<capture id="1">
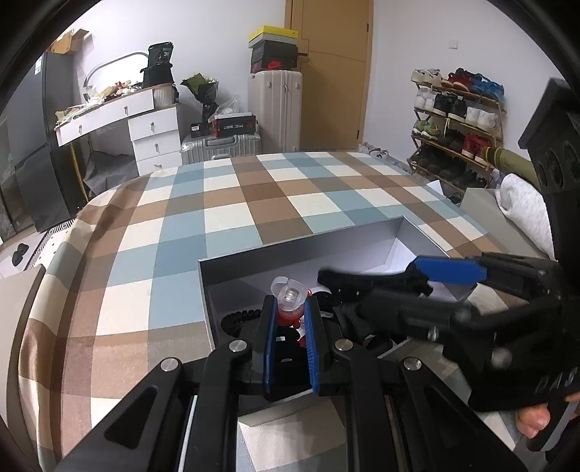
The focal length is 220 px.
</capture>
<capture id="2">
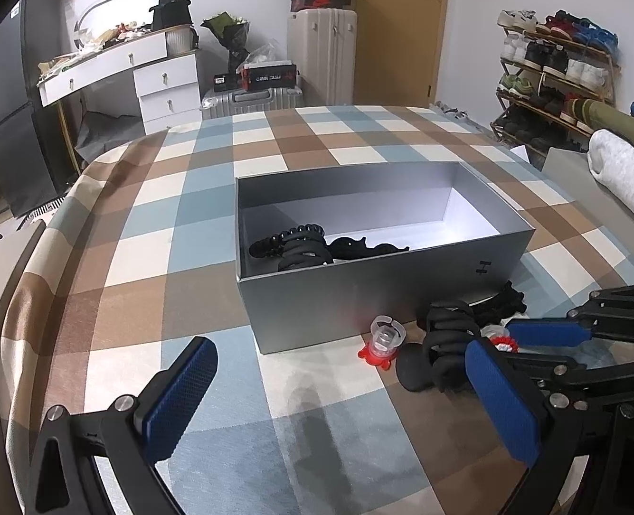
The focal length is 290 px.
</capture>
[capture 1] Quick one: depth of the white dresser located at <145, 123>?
Maybe 101.2cm.

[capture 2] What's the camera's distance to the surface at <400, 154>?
Roughly 37.0cm from the viewpoint.

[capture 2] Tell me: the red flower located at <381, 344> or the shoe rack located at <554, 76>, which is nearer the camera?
Pretty sure it's the red flower.

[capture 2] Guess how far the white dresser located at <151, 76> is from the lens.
Somewhere near 106.9cm.

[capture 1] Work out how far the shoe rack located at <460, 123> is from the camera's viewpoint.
Looks like 86.7cm.

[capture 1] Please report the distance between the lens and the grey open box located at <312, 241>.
It's 16.3cm away.

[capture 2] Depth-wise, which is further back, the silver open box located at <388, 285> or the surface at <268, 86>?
The surface at <268, 86> is deeper.

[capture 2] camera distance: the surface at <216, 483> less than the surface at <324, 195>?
Yes.

